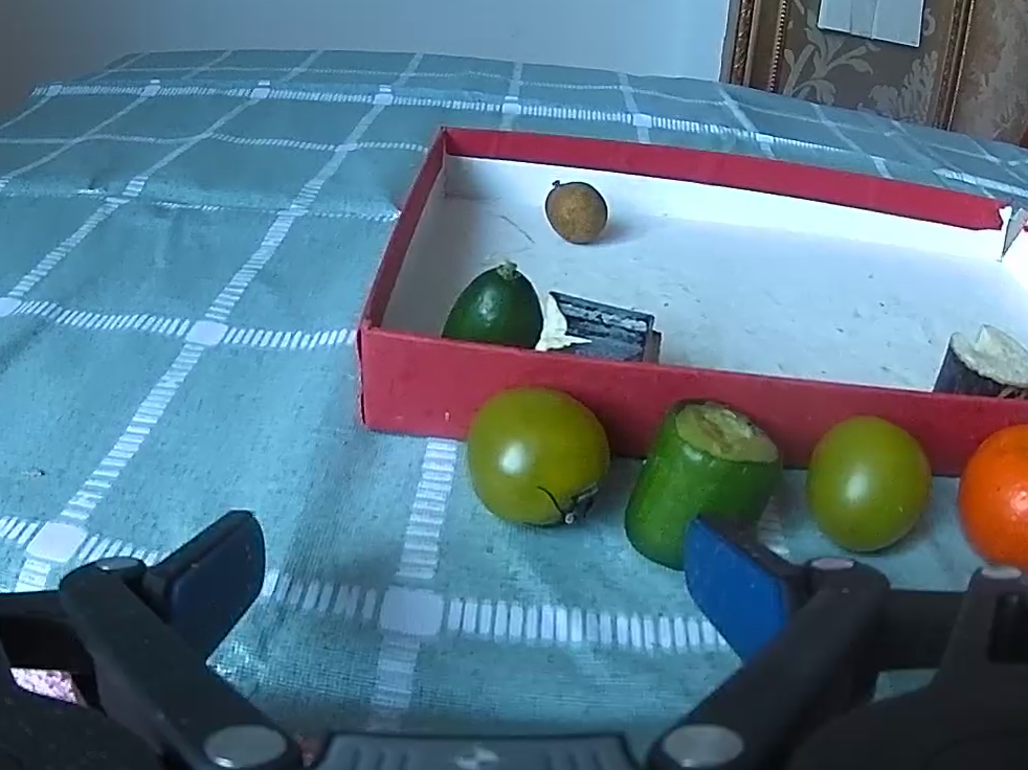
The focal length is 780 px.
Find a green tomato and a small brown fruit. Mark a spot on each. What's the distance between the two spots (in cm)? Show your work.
Green tomato: pixel (538, 456), depth ≈ 17.4 cm
Small brown fruit: pixel (575, 210), depth ≈ 31.3 cm
Offset across the image ≈ 8.2 cm
Depth offset = 31.3 − 17.4 = 13.9 cm
Total distance = √(offset across the image² + depth offset²) = √(8.2² + 13.9²) = 16.1 cm
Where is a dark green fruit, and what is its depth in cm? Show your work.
Pixel: (496, 307)
Edges: (456, 298), (542, 308)
Apparent span = √((542 − 456)² + (308 − 298)²) = 87 px
Actual span ≈ 2.4 cm
Depth = focal length × actual span / apparent span = 780 × 2.4 / 87 = 21.5 cm
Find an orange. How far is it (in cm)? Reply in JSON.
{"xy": [1025, 500], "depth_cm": 16.1}
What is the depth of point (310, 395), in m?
0.226
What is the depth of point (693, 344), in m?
0.261
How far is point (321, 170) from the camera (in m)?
0.391
